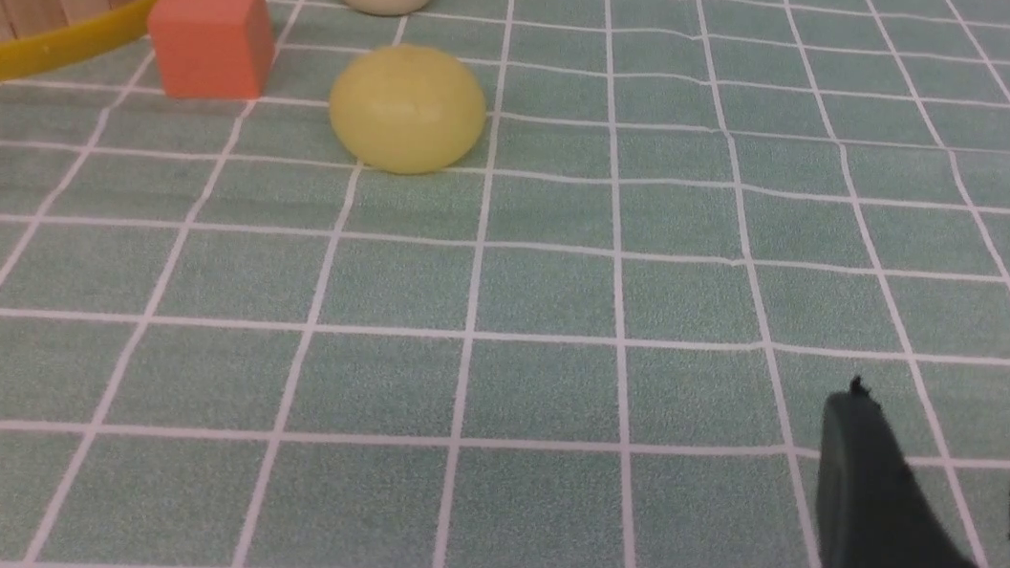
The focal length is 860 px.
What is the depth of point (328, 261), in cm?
28.9
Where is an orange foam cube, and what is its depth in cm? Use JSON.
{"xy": [210, 25], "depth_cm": 32.6}
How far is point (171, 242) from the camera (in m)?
0.290
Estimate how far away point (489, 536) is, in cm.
22.3
